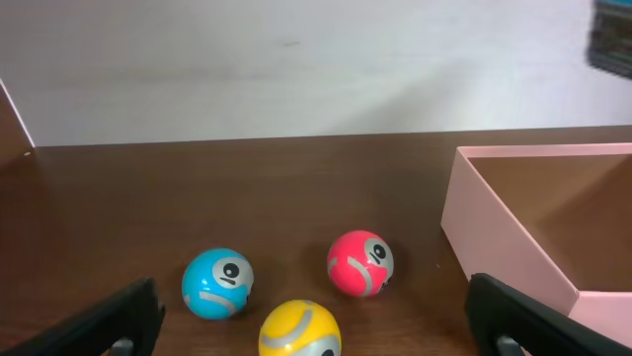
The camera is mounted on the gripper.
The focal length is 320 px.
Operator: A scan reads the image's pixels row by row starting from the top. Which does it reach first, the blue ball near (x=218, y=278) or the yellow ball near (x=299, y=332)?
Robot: the blue ball
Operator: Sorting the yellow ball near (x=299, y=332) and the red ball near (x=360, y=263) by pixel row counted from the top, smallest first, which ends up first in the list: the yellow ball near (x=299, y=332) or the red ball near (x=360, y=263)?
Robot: the red ball
